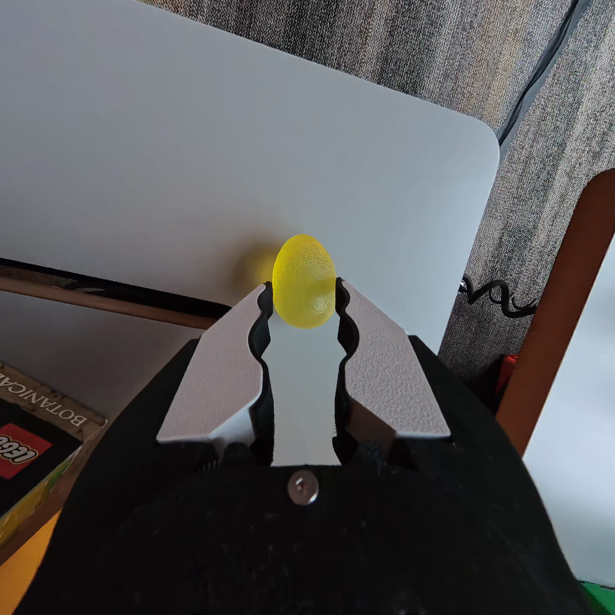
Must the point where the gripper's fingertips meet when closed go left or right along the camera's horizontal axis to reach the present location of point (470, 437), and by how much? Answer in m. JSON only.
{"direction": "right", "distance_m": 0.041}

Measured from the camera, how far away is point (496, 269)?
37.37 inches

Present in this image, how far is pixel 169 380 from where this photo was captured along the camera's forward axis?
0.255 feet

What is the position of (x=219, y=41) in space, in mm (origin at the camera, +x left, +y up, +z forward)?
(51, 154, 149)

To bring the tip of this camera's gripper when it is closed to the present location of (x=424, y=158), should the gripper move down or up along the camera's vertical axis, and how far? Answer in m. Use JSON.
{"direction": "up", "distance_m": 0.086}

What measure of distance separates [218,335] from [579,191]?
54.01 inches

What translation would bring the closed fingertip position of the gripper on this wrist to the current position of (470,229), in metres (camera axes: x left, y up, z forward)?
(-0.118, 0.042, 0.030)

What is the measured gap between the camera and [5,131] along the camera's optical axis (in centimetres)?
14.8

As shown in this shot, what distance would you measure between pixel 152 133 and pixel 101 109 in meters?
0.030

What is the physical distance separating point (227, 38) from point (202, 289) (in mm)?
147

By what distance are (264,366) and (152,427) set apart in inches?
1.29

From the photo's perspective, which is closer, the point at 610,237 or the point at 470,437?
the point at 470,437

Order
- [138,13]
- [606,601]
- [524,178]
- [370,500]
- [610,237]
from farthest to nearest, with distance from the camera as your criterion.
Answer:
[524,178]
[606,601]
[610,237]
[138,13]
[370,500]

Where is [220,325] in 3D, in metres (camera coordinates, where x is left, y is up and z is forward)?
(0.034, -0.007, 0.100)

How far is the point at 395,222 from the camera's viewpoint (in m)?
0.177

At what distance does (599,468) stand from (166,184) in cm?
38.7

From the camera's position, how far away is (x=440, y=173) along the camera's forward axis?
174 mm

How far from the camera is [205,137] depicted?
158mm

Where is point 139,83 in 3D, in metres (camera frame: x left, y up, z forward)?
(0.098, 0.130, 0.150)

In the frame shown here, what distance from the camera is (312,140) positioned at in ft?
0.537

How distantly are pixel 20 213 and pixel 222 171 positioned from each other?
0.404 ft

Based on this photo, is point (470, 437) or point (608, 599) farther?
point (608, 599)

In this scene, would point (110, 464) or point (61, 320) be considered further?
point (61, 320)

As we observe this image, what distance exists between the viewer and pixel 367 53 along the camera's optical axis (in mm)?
784

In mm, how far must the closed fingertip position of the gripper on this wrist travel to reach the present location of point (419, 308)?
93

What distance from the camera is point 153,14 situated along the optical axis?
14.4 centimetres

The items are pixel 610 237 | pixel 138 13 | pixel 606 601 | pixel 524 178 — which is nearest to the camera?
pixel 138 13
